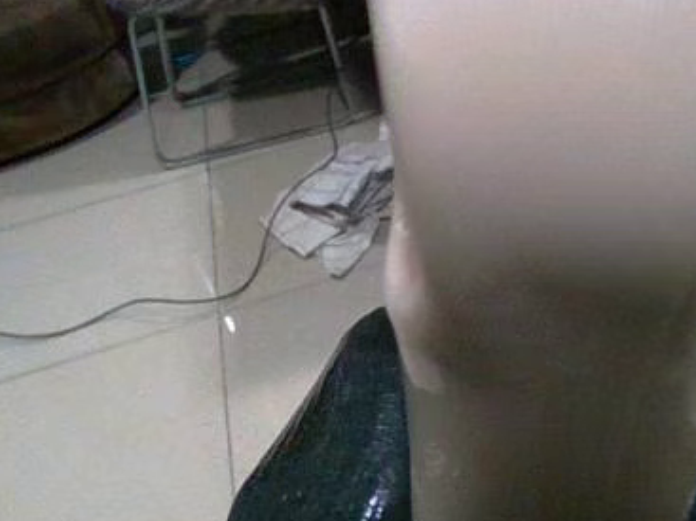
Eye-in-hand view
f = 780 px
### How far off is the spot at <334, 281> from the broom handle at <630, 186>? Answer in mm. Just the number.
1143

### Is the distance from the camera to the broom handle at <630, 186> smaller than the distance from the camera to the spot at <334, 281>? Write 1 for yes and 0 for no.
1

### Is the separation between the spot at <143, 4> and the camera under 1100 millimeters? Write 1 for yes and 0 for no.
0

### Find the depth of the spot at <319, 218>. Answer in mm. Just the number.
1295

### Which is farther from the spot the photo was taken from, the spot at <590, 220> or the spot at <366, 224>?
spot at <366, 224>

